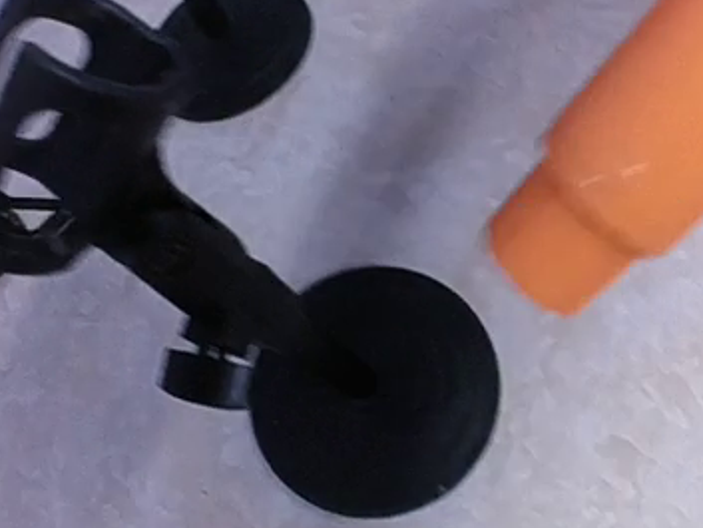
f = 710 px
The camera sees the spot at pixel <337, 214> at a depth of 358 mm.
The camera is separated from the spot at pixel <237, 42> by 404 mm.
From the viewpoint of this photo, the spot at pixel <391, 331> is 310 mm away.
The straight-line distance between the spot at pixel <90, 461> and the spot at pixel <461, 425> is 197 mm.
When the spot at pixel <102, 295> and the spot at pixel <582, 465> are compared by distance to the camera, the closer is the spot at pixel <582, 465>.
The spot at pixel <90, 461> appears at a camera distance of 347 mm.
